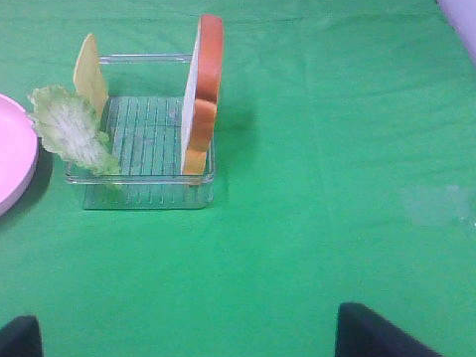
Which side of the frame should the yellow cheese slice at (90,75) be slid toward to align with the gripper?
Right
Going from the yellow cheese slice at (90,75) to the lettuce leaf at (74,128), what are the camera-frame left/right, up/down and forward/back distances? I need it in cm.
0.4 centimetres to the left; 6.6 centimetres down; 6.3 centimetres back
